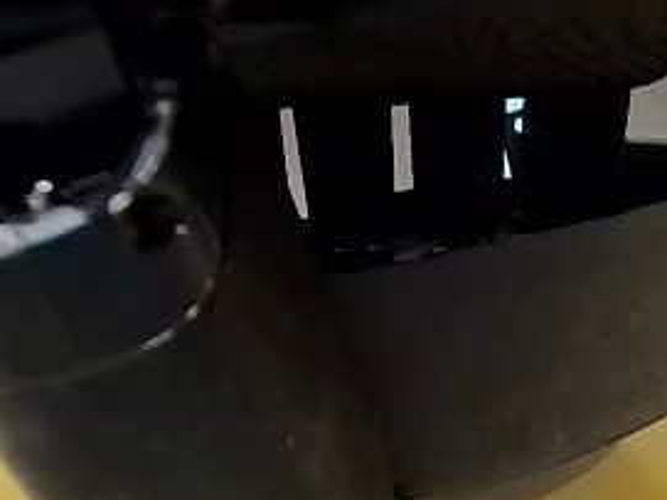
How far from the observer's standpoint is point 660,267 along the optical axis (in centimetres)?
8.2

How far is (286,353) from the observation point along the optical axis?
59mm

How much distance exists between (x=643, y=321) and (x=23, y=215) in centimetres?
6.3

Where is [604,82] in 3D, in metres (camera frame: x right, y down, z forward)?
(0.029, -0.018, 0.082)

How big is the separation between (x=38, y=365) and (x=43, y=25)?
0.023 metres

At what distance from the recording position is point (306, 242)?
0.067 meters

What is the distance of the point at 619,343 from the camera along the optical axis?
80 millimetres

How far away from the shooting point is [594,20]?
0.065 metres

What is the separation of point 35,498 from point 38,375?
15 millimetres

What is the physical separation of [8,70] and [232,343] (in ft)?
0.078

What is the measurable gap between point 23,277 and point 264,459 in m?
0.022

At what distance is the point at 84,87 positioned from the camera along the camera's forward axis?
56 millimetres

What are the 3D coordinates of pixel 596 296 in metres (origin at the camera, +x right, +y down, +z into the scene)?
(0.029, 0.005, 0.079)

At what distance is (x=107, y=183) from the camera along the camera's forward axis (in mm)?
53

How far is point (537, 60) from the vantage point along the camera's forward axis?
0.236ft

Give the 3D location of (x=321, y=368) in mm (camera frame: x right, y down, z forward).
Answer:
(-1, 10, 62)

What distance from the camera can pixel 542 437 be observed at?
7.7 centimetres
